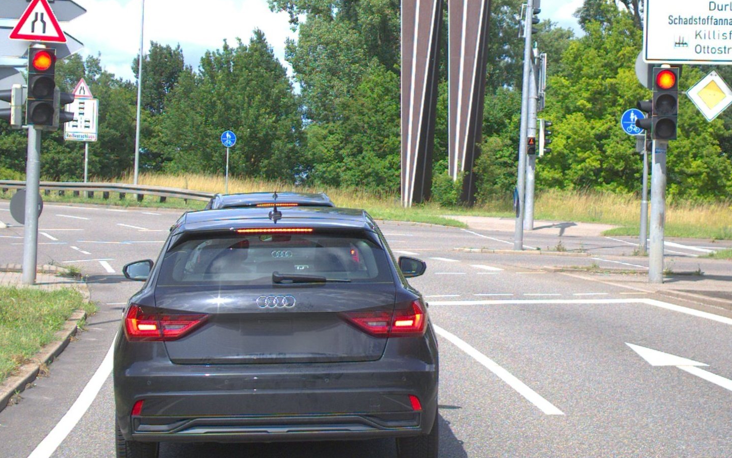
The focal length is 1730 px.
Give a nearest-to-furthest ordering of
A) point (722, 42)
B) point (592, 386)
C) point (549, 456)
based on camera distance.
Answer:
point (549, 456) → point (592, 386) → point (722, 42)

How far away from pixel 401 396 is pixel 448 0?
59550mm

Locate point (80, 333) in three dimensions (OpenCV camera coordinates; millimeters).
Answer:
(-2867, 1037, 17351)

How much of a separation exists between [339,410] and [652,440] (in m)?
2.66

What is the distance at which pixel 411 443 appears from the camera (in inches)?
353

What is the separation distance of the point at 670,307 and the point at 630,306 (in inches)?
23.2

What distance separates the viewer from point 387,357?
344 inches

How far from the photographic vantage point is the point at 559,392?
1286 centimetres

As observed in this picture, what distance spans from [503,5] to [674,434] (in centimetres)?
5698

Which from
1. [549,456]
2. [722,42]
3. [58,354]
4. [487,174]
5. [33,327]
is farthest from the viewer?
[487,174]

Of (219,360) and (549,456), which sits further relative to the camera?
(549,456)

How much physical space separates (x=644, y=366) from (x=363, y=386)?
660 cm

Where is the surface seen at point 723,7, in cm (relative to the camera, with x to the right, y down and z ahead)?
(547, -336, 2646)

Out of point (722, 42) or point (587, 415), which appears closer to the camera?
point (587, 415)

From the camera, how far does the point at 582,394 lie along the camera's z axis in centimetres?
1287

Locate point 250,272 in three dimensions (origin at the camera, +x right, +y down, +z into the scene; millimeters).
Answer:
(-698, 263, 10460)

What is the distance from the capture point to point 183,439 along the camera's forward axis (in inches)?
342

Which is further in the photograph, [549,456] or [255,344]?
[549,456]

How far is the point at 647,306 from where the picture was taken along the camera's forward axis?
21394 mm

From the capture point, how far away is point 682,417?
11653 millimetres

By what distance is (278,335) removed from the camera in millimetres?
8739

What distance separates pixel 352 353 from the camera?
874cm

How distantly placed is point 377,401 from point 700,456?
2.29 metres
